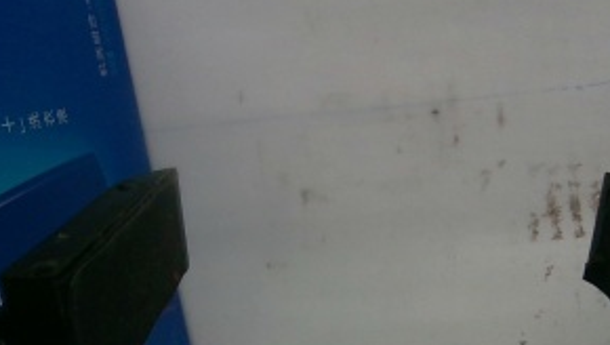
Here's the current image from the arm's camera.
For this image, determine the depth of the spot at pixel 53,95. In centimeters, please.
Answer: The spot at pixel 53,95 sits about 16.5 centimeters away.
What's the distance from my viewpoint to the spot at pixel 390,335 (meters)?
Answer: About 0.248 meters from the camera.
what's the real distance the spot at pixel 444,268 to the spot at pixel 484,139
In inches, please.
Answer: About 2.8 inches apart.
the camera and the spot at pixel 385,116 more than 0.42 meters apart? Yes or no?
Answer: No.
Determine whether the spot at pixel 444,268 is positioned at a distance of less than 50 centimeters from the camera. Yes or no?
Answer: Yes.
